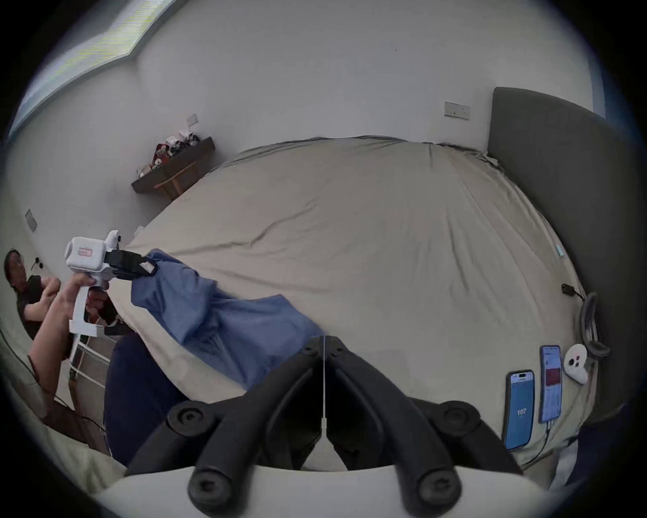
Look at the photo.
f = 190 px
quick check: the dark shelf at pixel <175, 168> or the spot at <388, 175> closer to cam?
Answer:
The spot at <388, 175>.
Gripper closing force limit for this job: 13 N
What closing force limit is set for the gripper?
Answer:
13 N
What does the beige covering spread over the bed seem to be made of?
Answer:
It seems to be made of woven fabric.
Which sits further from the lens, the spot at <161, 207> or the spot at <411, 194>?
Answer:
The spot at <161, 207>.
Compute the depth of the spot at <207, 399> in camera coordinates. In m, please.
Answer:
0.246 meters.
How far does the dark shelf at pixel <175, 168> sit from the spot at <161, 207>? In m, please.
Answer:
0.989 meters.
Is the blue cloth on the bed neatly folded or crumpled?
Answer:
Crumpled
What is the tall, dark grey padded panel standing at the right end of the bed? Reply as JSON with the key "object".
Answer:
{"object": "headboard"}
